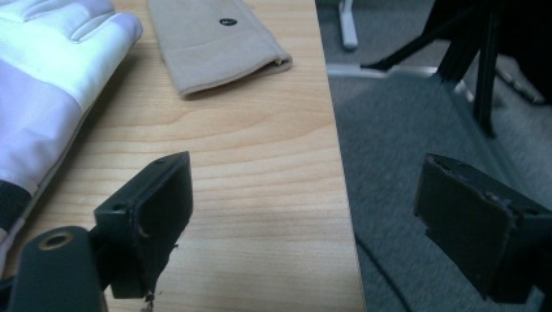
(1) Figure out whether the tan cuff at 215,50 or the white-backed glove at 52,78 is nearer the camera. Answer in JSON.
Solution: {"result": "white-backed glove"}
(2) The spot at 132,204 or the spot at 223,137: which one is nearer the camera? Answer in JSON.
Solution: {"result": "spot at 132,204"}
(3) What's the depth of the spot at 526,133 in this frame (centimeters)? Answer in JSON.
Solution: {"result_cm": 108.5}
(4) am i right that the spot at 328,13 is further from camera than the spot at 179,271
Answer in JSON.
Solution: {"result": true}
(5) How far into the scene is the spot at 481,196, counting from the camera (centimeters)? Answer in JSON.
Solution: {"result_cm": 6.9}
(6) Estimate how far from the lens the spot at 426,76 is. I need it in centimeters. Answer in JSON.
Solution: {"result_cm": 138.4}
